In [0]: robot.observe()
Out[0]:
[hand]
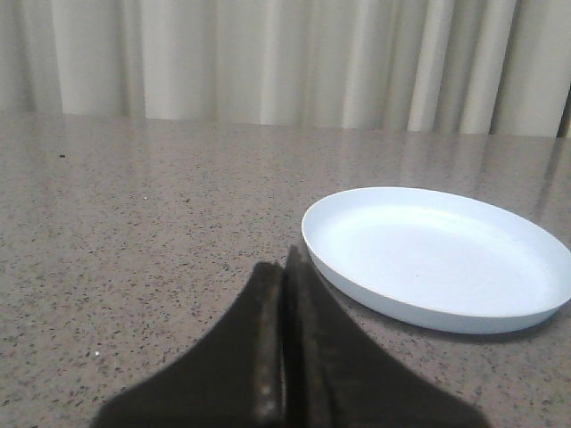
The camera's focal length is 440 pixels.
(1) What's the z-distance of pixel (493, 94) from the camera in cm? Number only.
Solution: 70.3
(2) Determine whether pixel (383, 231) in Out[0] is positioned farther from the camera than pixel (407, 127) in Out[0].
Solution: no
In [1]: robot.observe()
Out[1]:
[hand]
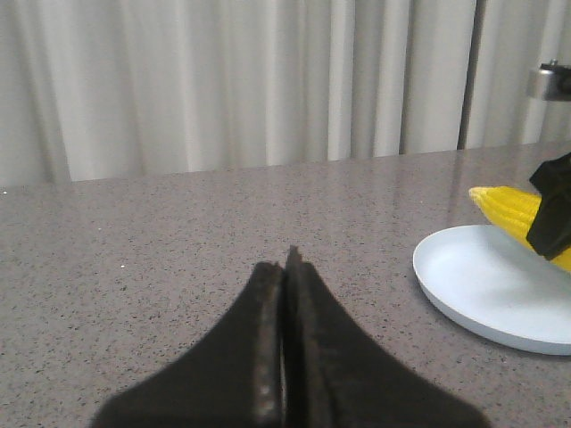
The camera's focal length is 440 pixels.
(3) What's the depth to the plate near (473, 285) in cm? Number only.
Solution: 40.9
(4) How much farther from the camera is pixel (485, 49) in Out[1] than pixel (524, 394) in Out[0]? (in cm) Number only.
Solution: 54.9
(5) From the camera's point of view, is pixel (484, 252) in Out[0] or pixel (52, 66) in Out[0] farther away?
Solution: pixel (52, 66) in Out[0]
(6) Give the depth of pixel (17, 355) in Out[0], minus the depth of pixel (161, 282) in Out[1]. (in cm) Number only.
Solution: -21.6
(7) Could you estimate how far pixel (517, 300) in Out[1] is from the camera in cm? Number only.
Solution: 38.7
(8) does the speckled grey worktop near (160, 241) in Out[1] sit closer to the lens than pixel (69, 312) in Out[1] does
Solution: no
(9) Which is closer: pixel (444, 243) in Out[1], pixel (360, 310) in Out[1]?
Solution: pixel (360, 310) in Out[1]
